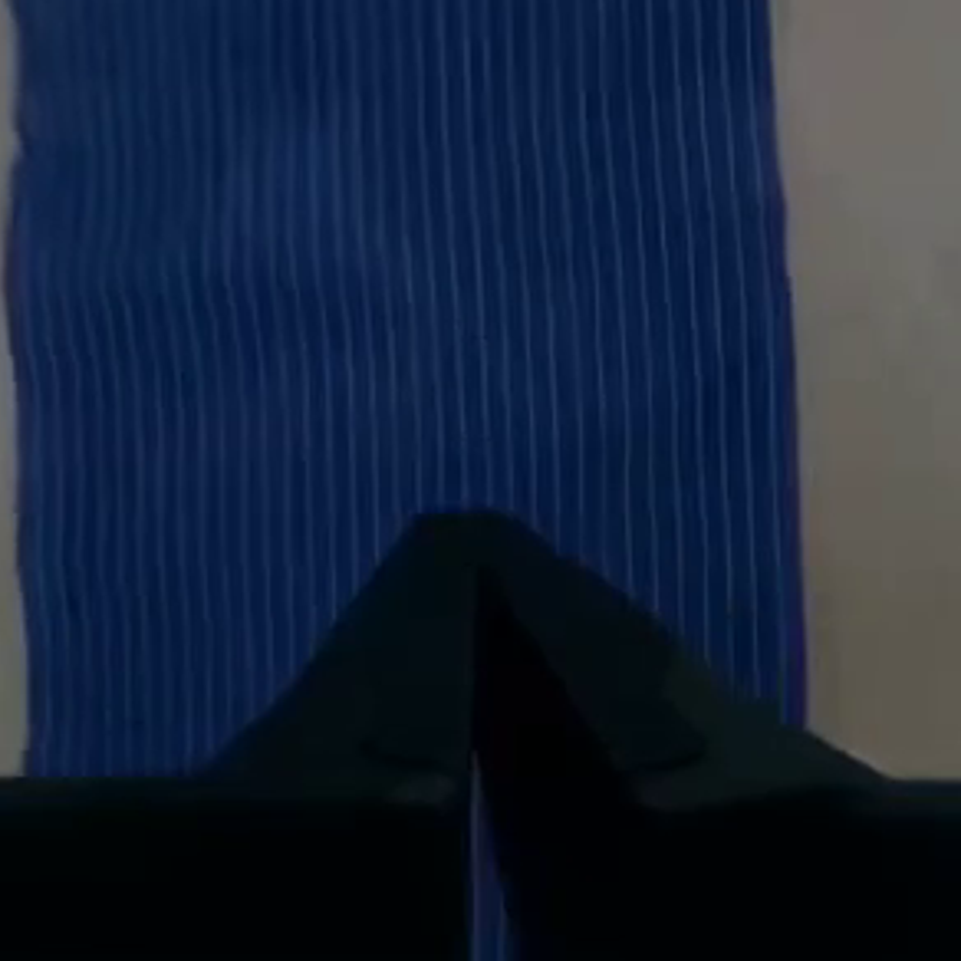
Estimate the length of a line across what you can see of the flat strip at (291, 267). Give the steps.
True size ≈ 10.1 cm
Edge pixels: (9, 278), (782, 250)
Size in pixels = √((782 − 9)² + (278 − 250)²) = 774 px
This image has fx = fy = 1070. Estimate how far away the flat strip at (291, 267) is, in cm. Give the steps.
Distance = focal length × true size ÷ size in pixels = 1070 × 10.1 ÷ 774 = 14.0 cm
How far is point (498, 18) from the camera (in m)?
0.136
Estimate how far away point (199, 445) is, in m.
0.143
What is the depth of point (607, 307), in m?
0.133
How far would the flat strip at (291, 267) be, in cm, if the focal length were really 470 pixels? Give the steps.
Distance = focal length × true size ÷ size in pixels = 470 × 10.1 ÷ 774 = 6.1 cm
